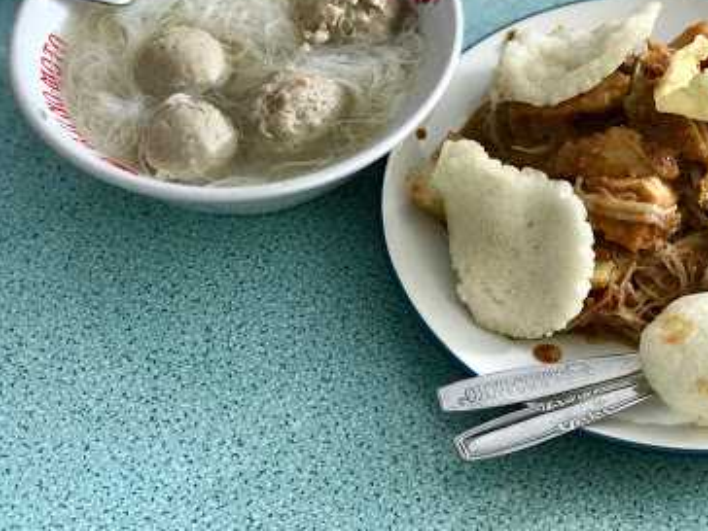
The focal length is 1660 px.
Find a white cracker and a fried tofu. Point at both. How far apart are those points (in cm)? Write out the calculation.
White cracker: at (514, 242), depth ≈ 57.9 cm
Fried tofu: at (613, 156), depth ≈ 59.3 cm
Gap in the image plane ≈ 4.7 cm
Depth gap = 59.3 − 57.9 = 1.4 cm
Distance = √(gap in the image plane² + depth gap²) = √(4.7² + 1.4²) = 4.9 cm
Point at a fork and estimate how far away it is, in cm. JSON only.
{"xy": [625, 382], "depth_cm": 54.9}
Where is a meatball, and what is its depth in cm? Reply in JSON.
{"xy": [349, 8], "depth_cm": 65.1}
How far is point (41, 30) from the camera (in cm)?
62.4
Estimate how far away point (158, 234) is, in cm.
62.9
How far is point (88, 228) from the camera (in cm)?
63.1
